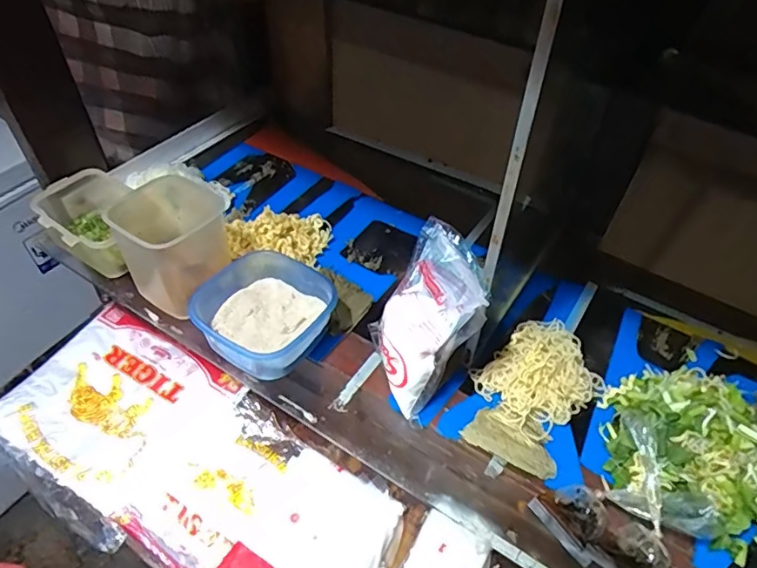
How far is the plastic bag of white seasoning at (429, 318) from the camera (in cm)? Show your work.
Endpoints: (470, 248), (392, 396)
Real size: about 15.1 cm
Size in the image = sqrt((470 - 392)^2 + (396 - 248)^2) = 167 px
Focal length: about 530 px
Depth = focal length * real size / size in the image = 530 * 15.1 / 167 = 47.9 cm
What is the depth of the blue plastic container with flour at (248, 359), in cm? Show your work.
Endpoints: (304, 264), (219, 356)
Real size: about 12.8 cm
Size in the image = sqrt((304 - 219)^2 + (356 - 264)^2) = 125 px
Depth = focal length * real size / size in the image = 530 * 12.8 / 125 = 54.3 cm
